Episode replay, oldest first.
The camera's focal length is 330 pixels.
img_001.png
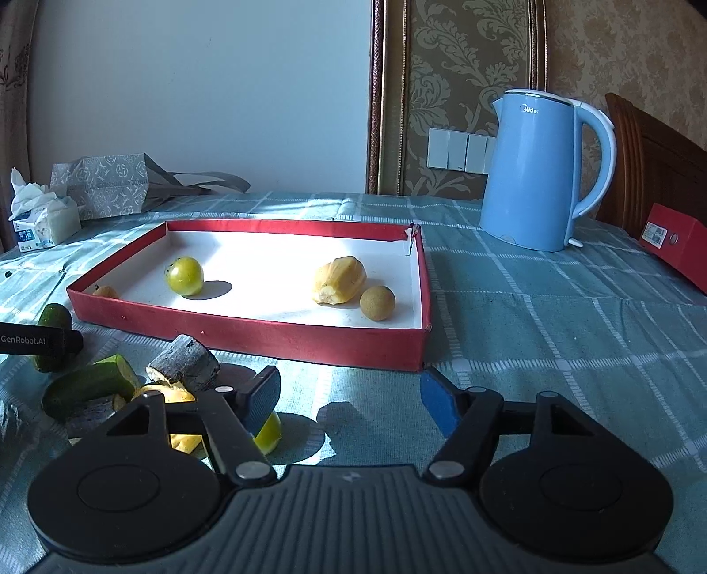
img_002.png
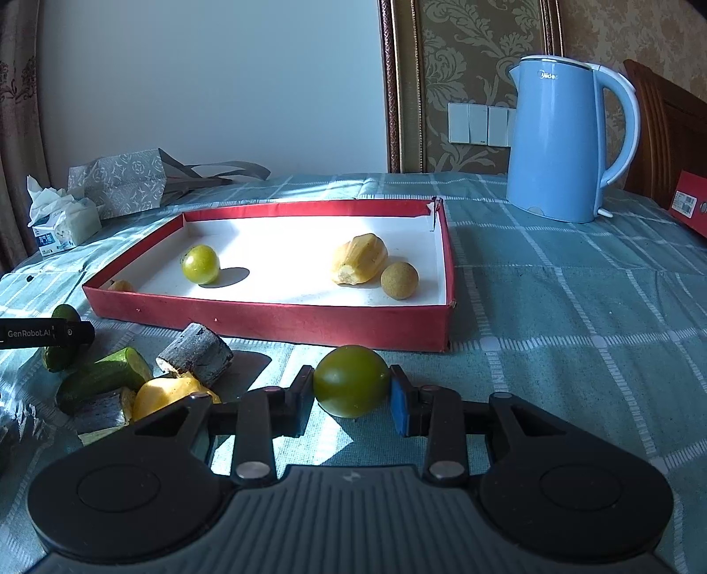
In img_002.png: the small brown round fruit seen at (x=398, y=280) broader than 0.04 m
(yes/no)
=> No.
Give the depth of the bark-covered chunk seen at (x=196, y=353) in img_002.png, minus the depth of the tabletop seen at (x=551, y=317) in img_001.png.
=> -0.103 m.
